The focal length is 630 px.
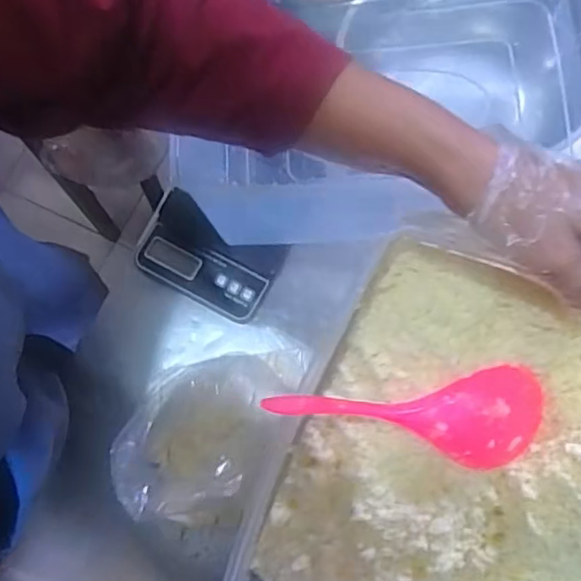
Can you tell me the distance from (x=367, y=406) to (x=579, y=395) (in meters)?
0.146

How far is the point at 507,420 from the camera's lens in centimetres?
37.8

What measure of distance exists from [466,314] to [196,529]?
1.101ft

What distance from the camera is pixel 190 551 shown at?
56.0cm

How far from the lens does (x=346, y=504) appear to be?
39.8cm

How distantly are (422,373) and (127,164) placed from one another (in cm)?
70.8

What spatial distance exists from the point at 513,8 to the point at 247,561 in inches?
21.91

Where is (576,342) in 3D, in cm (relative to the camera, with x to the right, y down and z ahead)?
(18.4, 3.4, 40.4)

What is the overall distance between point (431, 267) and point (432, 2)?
37.4cm

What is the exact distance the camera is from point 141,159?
0.963 meters

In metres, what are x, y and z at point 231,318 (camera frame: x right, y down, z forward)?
(-0.058, 0.028, 0.617)

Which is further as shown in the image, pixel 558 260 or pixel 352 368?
pixel 352 368

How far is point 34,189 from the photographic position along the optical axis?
1.347 meters

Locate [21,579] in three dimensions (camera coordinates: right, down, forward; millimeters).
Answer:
(-224, 242, 517)

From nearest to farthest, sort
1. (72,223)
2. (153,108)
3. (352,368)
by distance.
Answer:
(153,108), (352,368), (72,223)

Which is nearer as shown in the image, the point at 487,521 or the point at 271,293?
the point at 487,521

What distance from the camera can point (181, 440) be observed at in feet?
1.633

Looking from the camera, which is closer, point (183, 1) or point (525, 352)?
point (183, 1)

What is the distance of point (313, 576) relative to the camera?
1.392ft

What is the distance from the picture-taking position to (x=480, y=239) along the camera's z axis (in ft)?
1.048

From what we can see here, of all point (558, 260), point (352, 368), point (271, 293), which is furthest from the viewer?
point (271, 293)

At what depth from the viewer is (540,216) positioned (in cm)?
31.7
